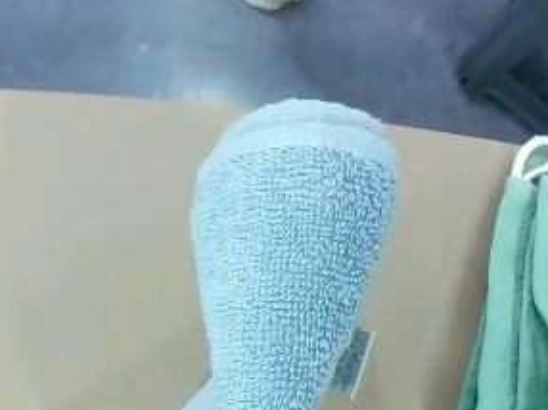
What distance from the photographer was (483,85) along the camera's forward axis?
128.8cm

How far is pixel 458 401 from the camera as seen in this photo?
13.62 inches

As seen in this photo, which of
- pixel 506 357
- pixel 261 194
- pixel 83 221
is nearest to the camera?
pixel 261 194

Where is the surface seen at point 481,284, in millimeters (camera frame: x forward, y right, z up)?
(365, 114, -41)

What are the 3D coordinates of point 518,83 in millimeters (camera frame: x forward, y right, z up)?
(1219, 450, 234)

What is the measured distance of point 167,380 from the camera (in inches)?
13.70

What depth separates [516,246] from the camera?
1.170 feet

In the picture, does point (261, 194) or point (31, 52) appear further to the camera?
point (31, 52)

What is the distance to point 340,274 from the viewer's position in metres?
0.145

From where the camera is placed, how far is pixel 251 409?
13.2cm

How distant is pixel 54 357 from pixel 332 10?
116.0cm

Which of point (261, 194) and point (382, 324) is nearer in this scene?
point (261, 194)

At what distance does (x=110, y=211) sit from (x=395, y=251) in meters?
0.156

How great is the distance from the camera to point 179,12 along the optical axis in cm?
137.4

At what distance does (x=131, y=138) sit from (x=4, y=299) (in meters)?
0.114

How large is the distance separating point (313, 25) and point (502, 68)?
38.6 centimetres

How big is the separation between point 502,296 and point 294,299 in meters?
0.240

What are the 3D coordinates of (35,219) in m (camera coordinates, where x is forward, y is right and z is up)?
(0.368, -0.132, -0.006)

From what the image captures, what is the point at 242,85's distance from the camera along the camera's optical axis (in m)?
1.332

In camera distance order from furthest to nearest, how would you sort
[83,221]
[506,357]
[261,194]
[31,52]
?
[31,52] > [83,221] > [506,357] > [261,194]

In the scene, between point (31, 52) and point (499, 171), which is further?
point (31, 52)

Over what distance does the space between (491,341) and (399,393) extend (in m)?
0.056

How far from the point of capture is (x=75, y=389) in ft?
1.133
